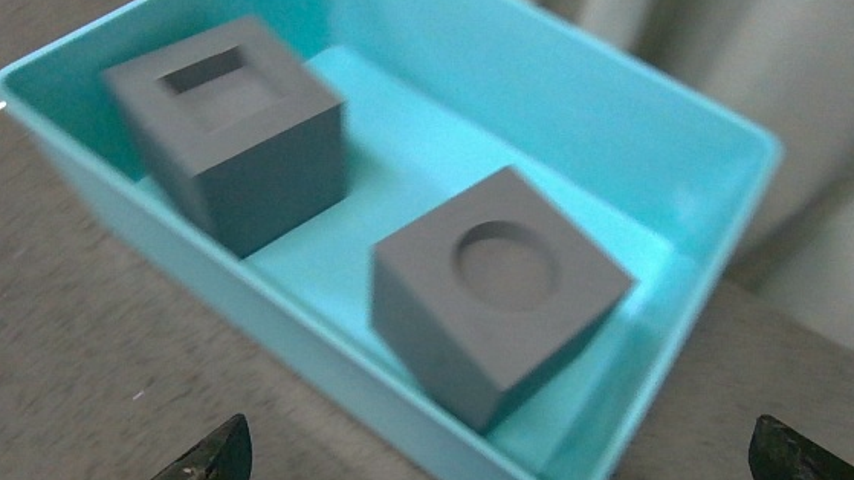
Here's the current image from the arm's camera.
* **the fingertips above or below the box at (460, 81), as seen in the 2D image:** Below.
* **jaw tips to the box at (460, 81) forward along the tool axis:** 32.5 cm.
